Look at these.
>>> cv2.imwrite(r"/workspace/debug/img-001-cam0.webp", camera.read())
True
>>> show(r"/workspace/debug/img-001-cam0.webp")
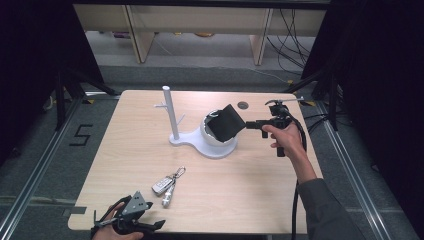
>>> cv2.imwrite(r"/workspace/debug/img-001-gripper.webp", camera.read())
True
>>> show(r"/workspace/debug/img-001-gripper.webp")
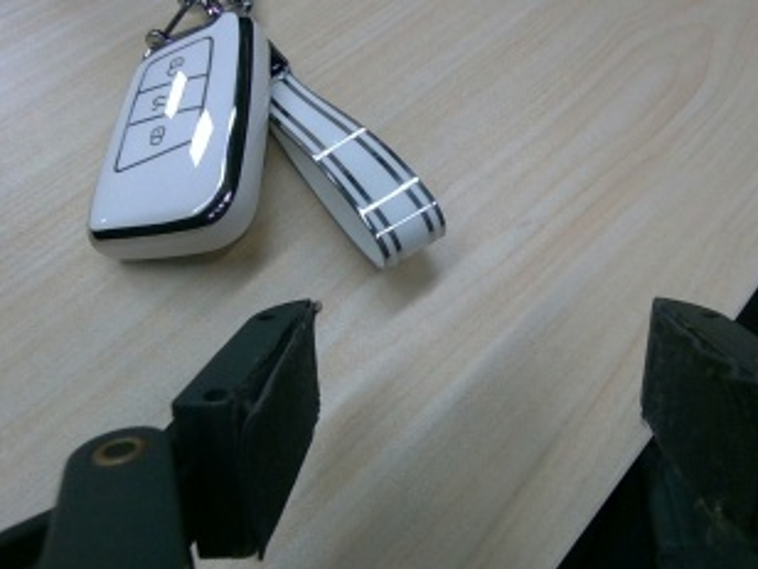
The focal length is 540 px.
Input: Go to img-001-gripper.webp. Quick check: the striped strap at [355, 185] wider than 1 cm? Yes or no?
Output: yes
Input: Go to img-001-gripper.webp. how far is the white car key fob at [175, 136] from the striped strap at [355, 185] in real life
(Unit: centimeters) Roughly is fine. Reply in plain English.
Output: The direct distance between the striped strap at [355, 185] and the white car key fob at [175, 136] works out to 4 cm.
